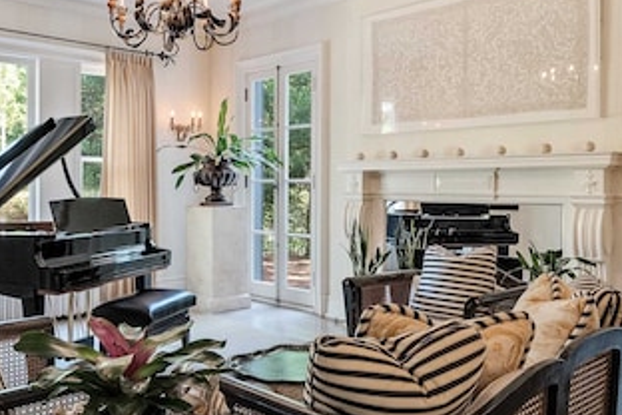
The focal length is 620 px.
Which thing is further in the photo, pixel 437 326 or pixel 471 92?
pixel 471 92

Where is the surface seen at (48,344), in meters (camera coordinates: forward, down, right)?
(1.24, 0.28, -0.54)

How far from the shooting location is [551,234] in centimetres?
439

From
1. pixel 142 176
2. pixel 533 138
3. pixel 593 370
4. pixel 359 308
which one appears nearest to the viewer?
pixel 593 370

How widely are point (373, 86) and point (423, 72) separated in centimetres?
46

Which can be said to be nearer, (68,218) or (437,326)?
(437,326)

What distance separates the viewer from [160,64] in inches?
246

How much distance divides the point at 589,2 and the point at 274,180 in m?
3.22

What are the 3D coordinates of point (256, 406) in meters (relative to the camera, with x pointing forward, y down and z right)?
(1.72, 0.54, -0.16)

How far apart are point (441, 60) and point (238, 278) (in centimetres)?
278

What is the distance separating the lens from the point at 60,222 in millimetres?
3995

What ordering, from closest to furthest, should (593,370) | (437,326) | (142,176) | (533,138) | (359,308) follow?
(437,326)
(593,370)
(359,308)
(533,138)
(142,176)

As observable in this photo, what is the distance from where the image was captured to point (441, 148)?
15.8 feet

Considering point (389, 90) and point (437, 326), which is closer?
point (437, 326)

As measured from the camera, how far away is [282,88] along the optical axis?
6.19 meters

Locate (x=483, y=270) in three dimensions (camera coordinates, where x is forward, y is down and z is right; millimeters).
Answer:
(3624, 336, 921)

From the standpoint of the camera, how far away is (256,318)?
569 cm

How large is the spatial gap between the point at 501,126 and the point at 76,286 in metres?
3.00

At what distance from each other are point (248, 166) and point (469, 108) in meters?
2.34

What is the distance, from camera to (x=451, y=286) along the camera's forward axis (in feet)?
11.7

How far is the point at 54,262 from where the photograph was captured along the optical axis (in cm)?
333

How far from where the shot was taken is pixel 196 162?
19.5ft

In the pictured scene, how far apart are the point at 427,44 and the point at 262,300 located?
3032mm
